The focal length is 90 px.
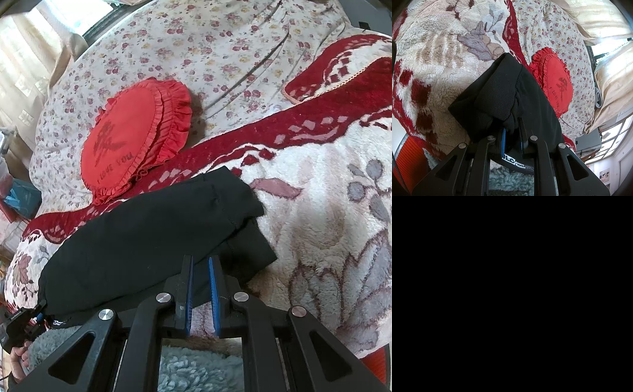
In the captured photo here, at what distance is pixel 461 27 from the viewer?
0.110 m

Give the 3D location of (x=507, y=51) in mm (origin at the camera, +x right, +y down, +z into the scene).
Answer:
(-9, -140, 252)

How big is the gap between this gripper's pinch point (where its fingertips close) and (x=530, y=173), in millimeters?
113

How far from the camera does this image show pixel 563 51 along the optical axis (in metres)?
0.524

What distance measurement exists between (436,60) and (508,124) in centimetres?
12.0

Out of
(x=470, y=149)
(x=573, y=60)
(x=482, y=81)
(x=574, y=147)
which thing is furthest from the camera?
(x=574, y=147)

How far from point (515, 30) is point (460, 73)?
33.4 centimetres

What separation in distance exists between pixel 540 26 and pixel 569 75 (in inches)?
15.71

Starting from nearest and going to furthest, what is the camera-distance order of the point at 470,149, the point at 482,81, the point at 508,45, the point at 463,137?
1. the point at 470,149
2. the point at 463,137
3. the point at 482,81
4. the point at 508,45

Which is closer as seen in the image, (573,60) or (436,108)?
(436,108)

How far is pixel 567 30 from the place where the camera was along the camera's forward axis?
1.447 feet

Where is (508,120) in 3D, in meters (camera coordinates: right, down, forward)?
(-0.003, 0.026, 0.107)

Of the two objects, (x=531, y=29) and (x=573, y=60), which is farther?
(x=573, y=60)

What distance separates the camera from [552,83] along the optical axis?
0.413 metres

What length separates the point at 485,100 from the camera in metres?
0.101

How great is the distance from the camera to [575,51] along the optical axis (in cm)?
50.6

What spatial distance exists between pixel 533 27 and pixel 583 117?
982 millimetres

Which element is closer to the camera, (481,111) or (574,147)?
(481,111)

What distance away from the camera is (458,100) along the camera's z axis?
0.312 ft

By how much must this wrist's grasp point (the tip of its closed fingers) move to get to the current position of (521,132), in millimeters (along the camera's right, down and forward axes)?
(11, 0, -41)

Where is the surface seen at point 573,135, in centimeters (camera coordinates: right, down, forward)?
(73.5, 43.3, 85.9)

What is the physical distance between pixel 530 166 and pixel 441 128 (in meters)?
0.164

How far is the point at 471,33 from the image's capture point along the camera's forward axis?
0.467ft

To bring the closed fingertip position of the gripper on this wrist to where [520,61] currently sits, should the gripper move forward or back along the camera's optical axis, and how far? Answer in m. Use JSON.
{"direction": "forward", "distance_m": 0.197}

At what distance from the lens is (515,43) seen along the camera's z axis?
13.19 inches

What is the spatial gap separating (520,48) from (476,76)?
1.077 feet

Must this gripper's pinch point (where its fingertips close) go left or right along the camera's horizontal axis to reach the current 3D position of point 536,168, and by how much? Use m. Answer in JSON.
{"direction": "right", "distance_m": 0.017}
